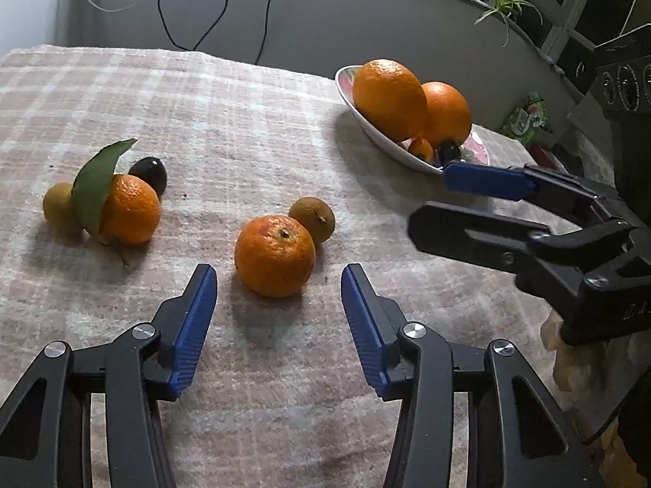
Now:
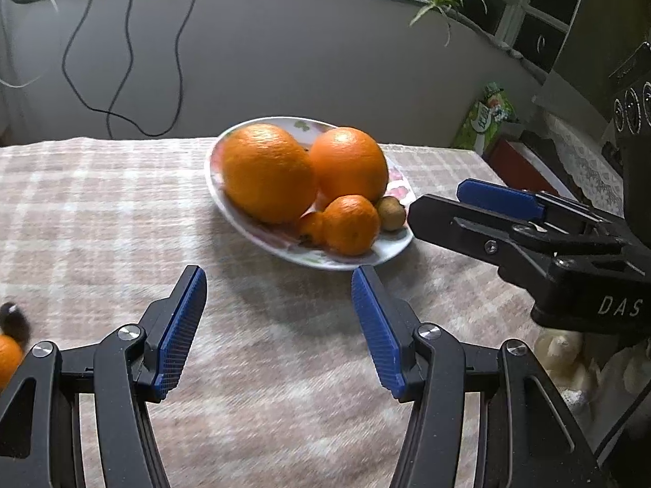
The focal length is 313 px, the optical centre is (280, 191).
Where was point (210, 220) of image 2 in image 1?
[332, 131]
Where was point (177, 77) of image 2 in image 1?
[263, 32]
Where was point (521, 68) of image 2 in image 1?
[560, 85]
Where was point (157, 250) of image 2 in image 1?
[292, 143]
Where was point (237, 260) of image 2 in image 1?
[359, 163]
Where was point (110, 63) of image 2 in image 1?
[204, 6]
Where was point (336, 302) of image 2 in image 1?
hidden
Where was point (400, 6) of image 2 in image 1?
[466, 7]
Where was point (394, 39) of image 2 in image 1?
[456, 34]
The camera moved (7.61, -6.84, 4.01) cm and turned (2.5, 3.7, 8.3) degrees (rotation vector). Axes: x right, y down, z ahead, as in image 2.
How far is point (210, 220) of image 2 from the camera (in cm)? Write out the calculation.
Same point in image 1: (332, 131)
Lens distortion: small
Without the rotation = (332, 131) rotated by (-2.5, -3.7, -8.3) degrees = (303, 140)
Parallax in x = 303 - 210 = 93 px
Pixels from centre = 303 - 280 = 23 px
Depth = (focal length * move right - pixels from centre * move ahead) / parallax = (313 * 7.61 - 23 * 4.01) / 93 = (2381.93 - 92.23) / 93 = 2289.7 / 93 = 24.6 cm
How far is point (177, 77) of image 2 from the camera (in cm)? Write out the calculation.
Same point in image 1: (263, 32)
Lens distortion: too large to triangulate
Depth by eye ~ 52.5 cm
